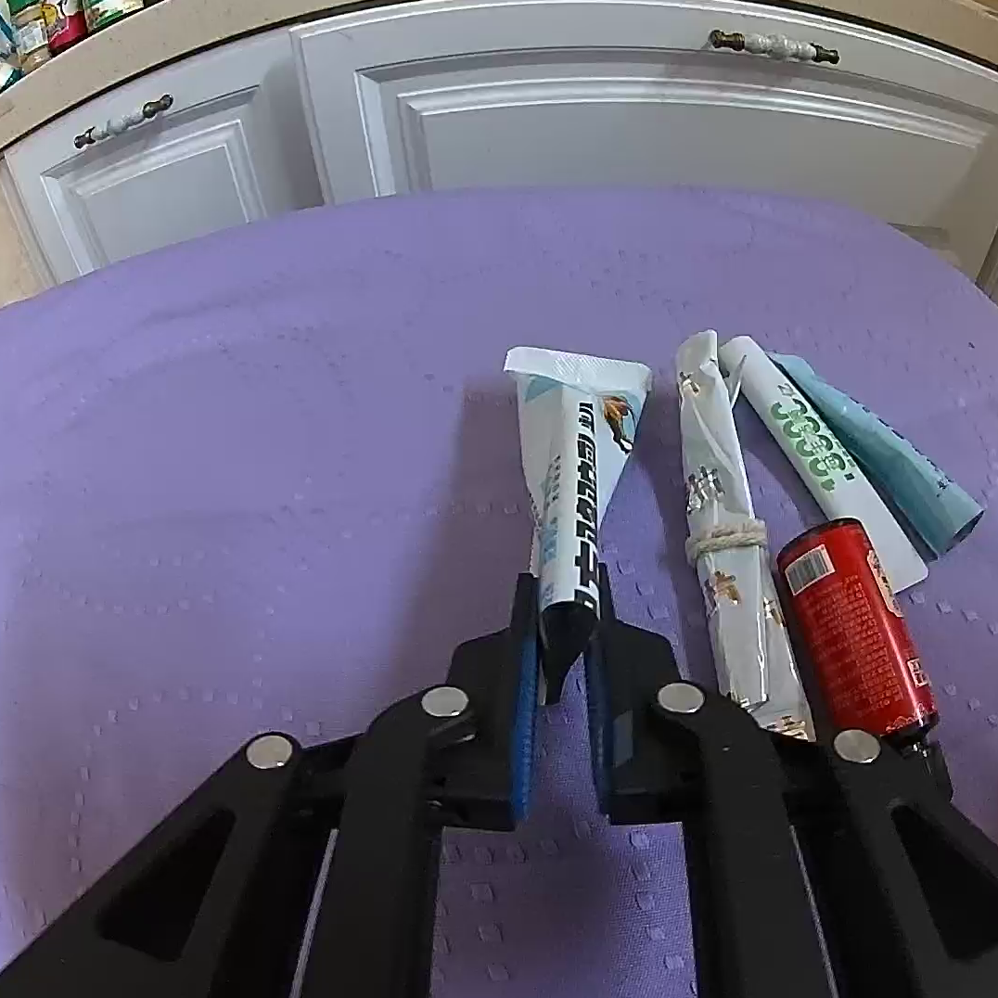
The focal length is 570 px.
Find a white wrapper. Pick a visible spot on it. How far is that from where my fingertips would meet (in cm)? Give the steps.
Where the fingertips would meet: pixel (559, 598), depth ≈ 13.1 cm
White wrapper: pixel (749, 644), depth ≈ 11.5 cm
Forward = object depth - fingertip depth = 11.5 - 13.1 = -1.6 cm
Right of the fingertips ≈ 4.2 cm
Down from the fingertips ≈ 0.8 cm
Straight-line distance = √(forward² + right² + down²) = √((-1.6)² + 4.2² + 0.8²) = 4.6 cm
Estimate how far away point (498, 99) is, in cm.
39.9
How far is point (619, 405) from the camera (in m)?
0.154
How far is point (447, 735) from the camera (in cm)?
7.1
